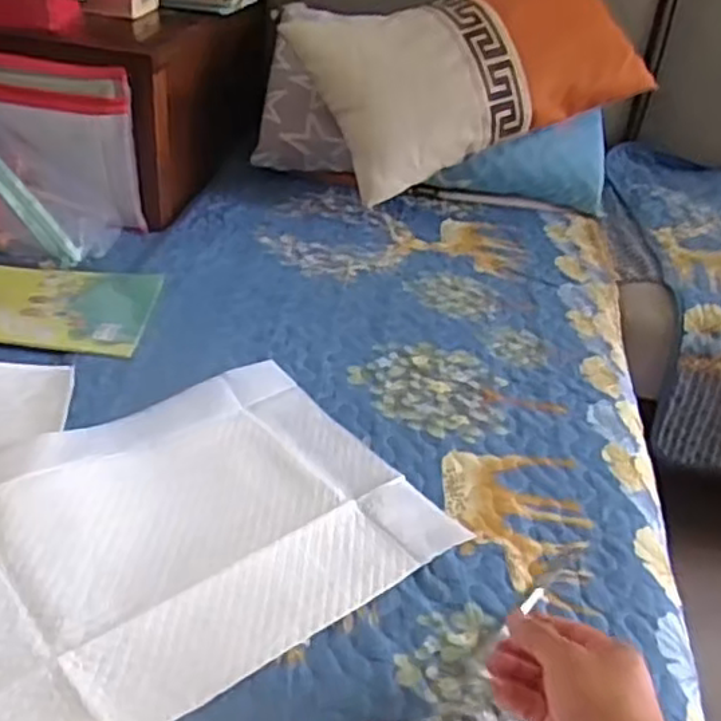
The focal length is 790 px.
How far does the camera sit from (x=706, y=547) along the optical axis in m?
1.437

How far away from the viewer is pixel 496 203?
1.361 meters

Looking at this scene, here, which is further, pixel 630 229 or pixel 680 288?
pixel 630 229

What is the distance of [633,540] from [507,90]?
79.4cm

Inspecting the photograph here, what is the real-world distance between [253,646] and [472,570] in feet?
0.637

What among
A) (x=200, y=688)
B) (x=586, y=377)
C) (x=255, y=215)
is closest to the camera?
(x=200, y=688)

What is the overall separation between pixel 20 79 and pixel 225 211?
0.319 m

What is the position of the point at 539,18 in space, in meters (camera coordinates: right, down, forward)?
(0.282, -0.538, 1.279)

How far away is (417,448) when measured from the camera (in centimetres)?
77.5

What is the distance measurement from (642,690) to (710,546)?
1107 millimetres

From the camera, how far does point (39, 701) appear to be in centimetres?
50.1

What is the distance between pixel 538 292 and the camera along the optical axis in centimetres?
109.3

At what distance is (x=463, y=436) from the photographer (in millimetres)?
799

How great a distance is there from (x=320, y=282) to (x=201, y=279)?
0.154 meters

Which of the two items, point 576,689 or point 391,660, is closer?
point 576,689

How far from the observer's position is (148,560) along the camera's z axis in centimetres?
61.3

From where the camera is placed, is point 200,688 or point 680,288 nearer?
point 200,688

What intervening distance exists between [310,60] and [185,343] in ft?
1.851

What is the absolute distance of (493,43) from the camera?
125.6 centimetres

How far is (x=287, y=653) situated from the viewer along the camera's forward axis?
563 mm

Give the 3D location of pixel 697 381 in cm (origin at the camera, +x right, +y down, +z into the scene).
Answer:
(48.2, 3.0, 113.5)

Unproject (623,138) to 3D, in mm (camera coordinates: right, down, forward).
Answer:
(515, -433, 1577)

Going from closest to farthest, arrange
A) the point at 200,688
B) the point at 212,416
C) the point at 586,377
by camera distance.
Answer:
the point at 200,688 < the point at 212,416 < the point at 586,377
